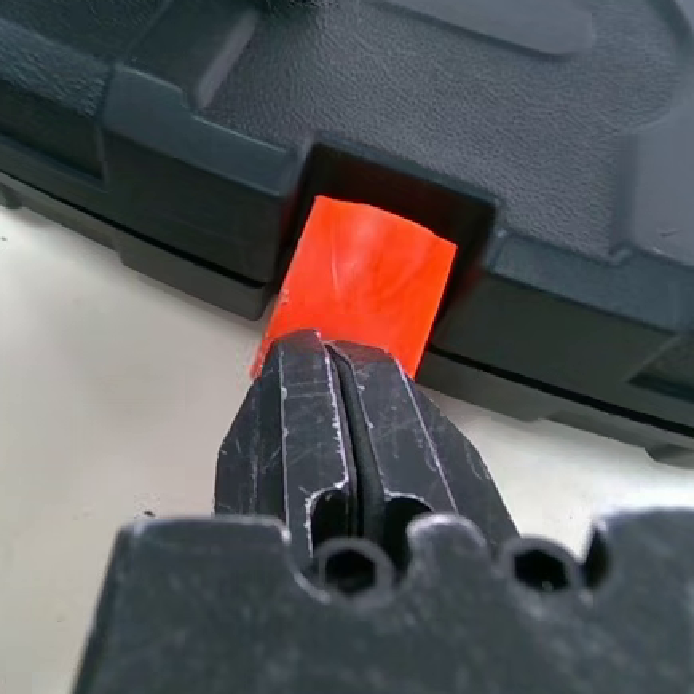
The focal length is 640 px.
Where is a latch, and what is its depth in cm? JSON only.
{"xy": [362, 275], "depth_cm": 10.7}
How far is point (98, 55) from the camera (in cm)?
11.7
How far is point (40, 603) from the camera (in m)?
0.124
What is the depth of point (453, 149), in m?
0.113
